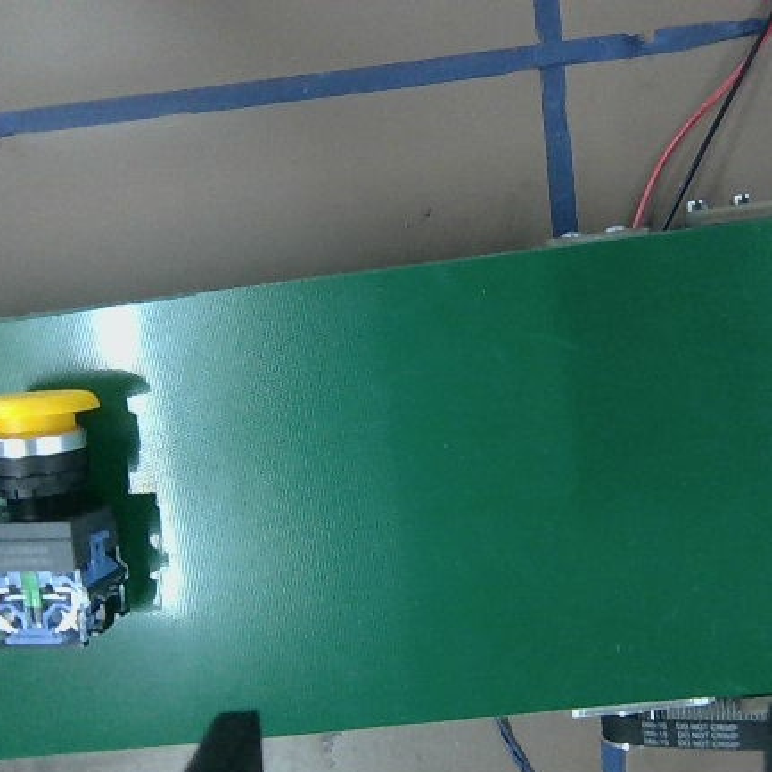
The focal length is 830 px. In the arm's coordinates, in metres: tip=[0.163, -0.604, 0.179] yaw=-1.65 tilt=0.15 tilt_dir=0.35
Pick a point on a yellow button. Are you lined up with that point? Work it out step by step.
Yellow button: at (22, 414)
Where the gripper would land: (506, 611)
Error right in the image ≈ -0.150 m
Error up in the image ≈ 0.067 m
Image right, in the arm's axes = (cos(yaw), sin(yaw)) = (cos(-1.65), sin(-1.65)) = (-0.079, -0.997)
Image up, in the arm's axes = (-sin(yaw), cos(yaw)) = (0.997, -0.079)
Move = error right × image right + error up × image up = -0.150 × (-0.079, -0.997) + 0.067 × (0.997, -0.079) = (0.079, 0.144) m
Goal = tip + move = (0.163, -0.604) + (0.079, 0.144) = (0.242, -0.460) m
Length of the move = √(0.079² + 0.144²) = 0.164 m
Lined up (within 0.02 m)? 0.164 ≥ 0.02, so no
